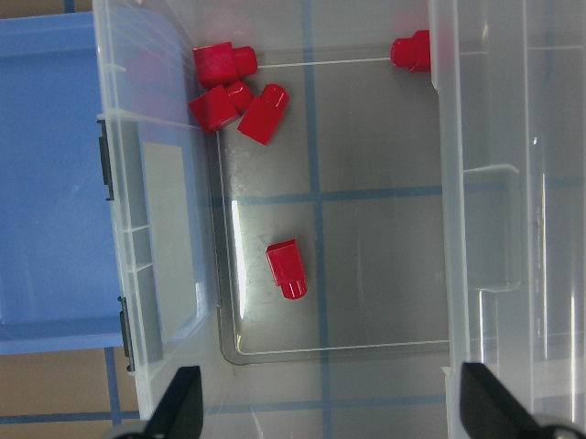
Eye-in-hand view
Tell me if the red block at (284,256) would slide into a 6 cm opening without touching the sides. (yes/no)
Answer: yes
Length of the red block at (284,256) (longest side)? No need to be exact.
Answer: Around 6 cm, longest side.
How far away does the red block at (284,256) sit from the point where this was shot? No need to be exact.
Answer: Looks like 42 cm.
